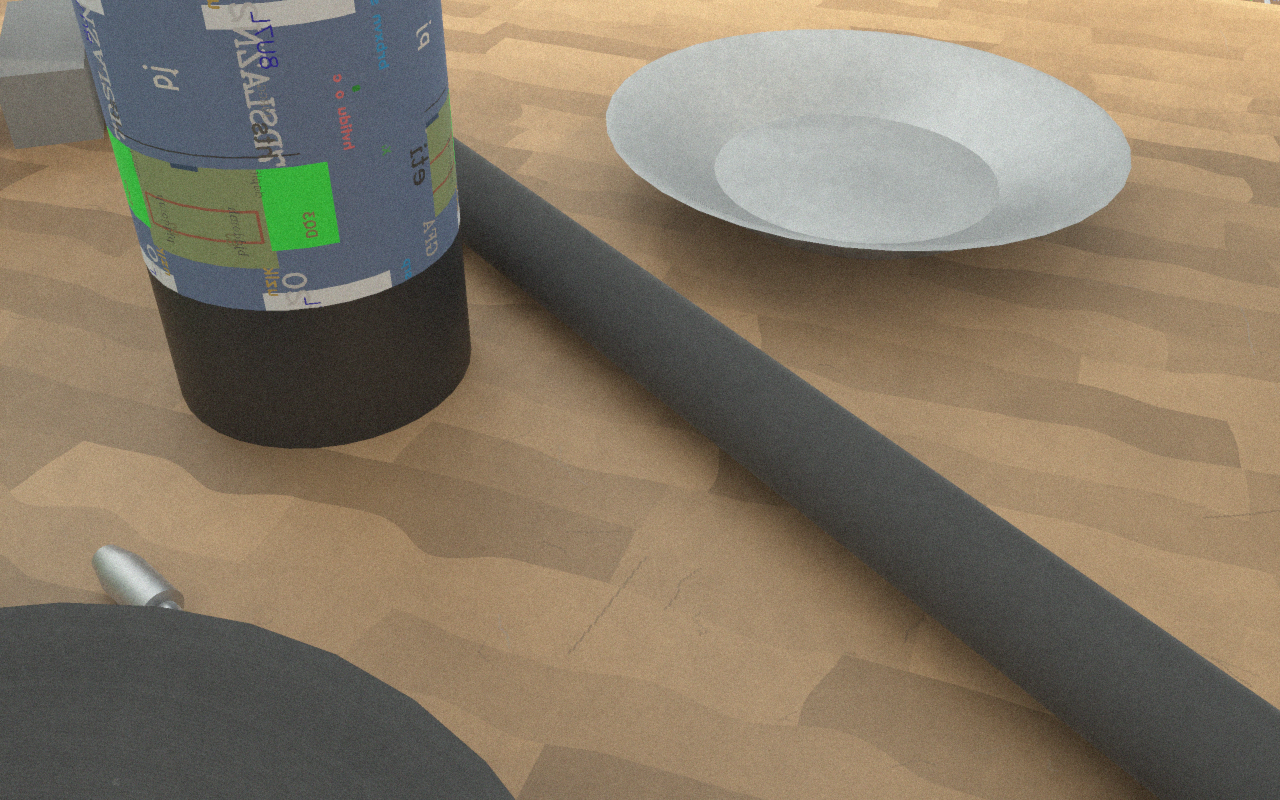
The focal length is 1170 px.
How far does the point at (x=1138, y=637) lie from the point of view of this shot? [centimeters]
20.8
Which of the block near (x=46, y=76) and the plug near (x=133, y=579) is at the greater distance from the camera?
block
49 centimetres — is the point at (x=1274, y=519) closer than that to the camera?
yes
